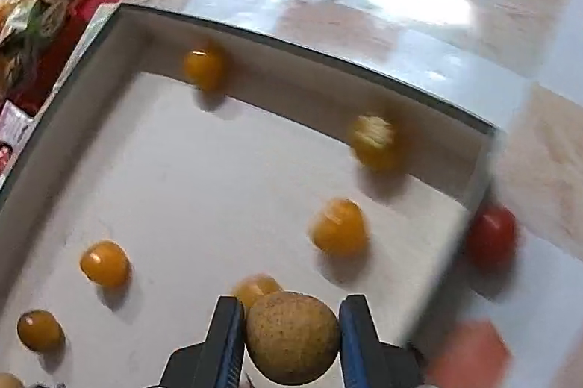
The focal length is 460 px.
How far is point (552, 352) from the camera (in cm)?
15.0
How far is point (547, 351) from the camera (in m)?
0.151
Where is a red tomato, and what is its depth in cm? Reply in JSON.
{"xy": [493, 237], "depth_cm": 15.5}
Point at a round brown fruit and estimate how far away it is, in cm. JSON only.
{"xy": [40, 331], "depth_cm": 19.9}
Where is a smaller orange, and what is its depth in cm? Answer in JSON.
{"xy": [339, 230], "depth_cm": 16.9}
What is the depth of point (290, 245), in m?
0.193
